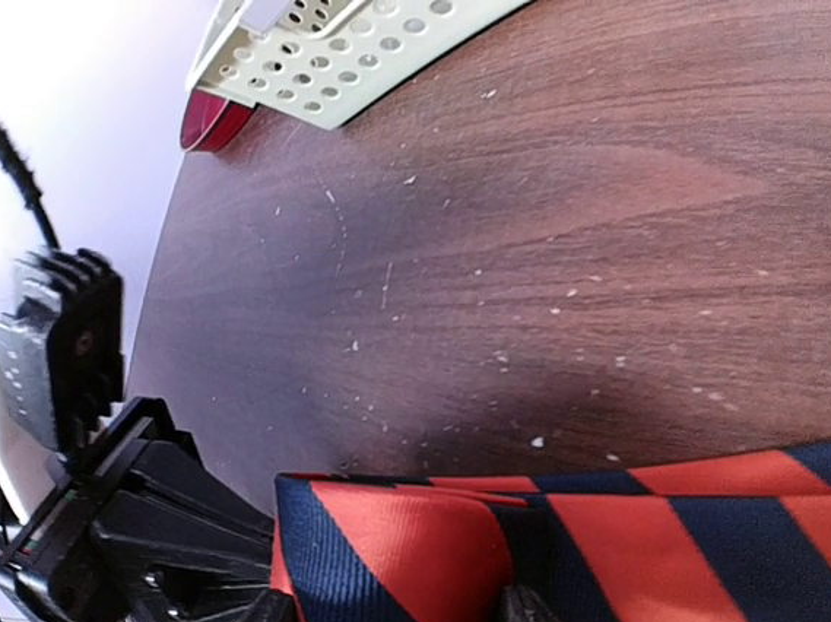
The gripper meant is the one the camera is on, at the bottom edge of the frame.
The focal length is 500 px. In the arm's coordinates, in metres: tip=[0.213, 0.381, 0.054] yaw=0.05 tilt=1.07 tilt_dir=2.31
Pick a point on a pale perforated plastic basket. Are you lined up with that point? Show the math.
Pale perforated plastic basket: at (335, 54)
Going straight down, the gripper lands at: (397, 613)
Error right in the image ≈ -0.035 m
Error up in the image ≈ 0.201 m
Image right, in the arm's axes = (cos(yaw), sin(yaw)) = (cos(0.05), sin(0.05)) = (0.999, 0.050)
Image up, in the arm's axes = (-sin(yaw), cos(yaw)) = (-0.050, 0.999)
Move = error right × image right + error up × image up = -0.035 × (0.999, 0.050) + 0.201 × (-0.050, 0.999) = (-0.045, 0.199) m
Goal = tip + move = (0.213, 0.381) + (-0.045, 0.199) = (0.168, 0.580) m
Distance to move = √((-0.045)² + 0.199²) = 0.204 m
Lined up (within 0.02 m)? 0.204 ≥ 0.02, so no
